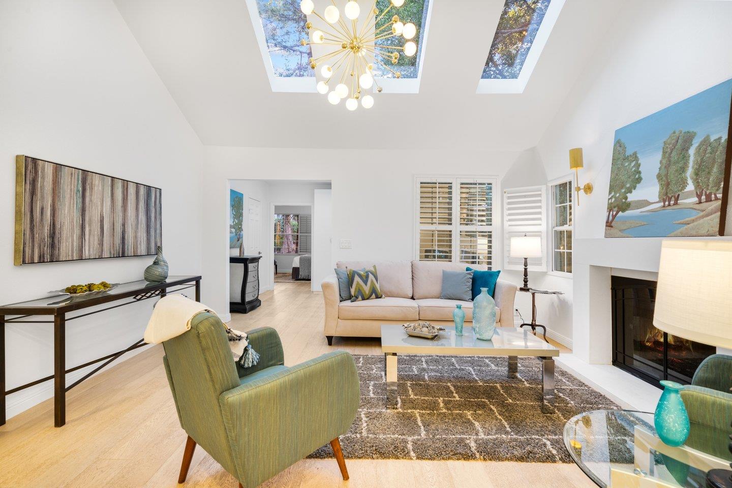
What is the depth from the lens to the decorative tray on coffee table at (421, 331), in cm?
260.7
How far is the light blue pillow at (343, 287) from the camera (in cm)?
395.1
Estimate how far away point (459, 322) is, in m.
2.695
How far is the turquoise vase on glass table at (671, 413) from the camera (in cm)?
108.9
